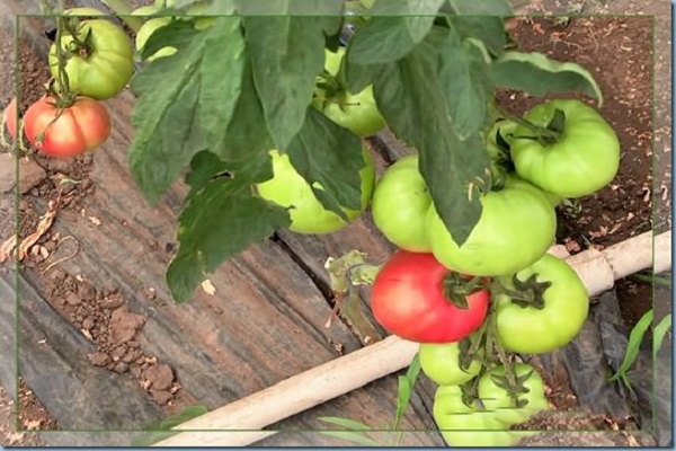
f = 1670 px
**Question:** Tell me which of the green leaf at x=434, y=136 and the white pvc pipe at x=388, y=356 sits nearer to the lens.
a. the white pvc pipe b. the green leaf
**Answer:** b

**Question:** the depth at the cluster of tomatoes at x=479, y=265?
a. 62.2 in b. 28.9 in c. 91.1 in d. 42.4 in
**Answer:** d

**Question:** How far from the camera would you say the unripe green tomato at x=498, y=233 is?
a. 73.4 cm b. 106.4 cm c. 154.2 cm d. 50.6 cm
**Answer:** b

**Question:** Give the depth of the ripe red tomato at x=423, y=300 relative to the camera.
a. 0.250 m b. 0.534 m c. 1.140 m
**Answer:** c

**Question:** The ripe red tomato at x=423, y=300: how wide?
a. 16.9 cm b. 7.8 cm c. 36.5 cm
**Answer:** b

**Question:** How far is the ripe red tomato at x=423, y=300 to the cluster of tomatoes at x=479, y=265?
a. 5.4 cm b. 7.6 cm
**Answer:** b

